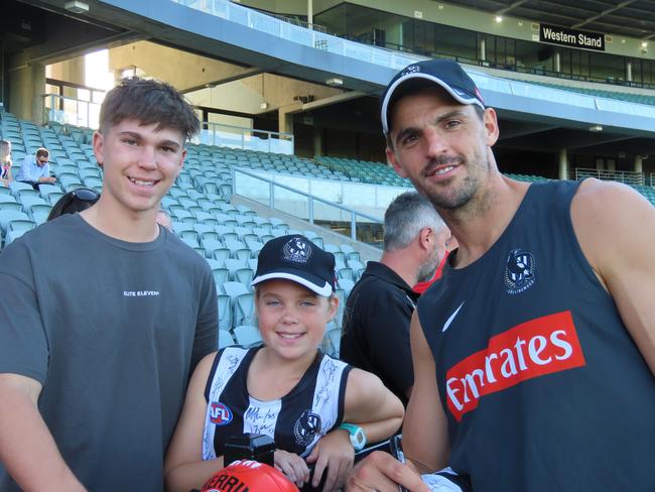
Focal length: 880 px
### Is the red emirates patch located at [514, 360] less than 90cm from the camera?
No

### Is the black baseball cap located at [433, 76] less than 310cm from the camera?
Yes

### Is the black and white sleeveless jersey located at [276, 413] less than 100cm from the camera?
No

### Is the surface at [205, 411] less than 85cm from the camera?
No

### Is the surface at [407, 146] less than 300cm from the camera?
Yes

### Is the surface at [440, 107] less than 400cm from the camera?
Yes

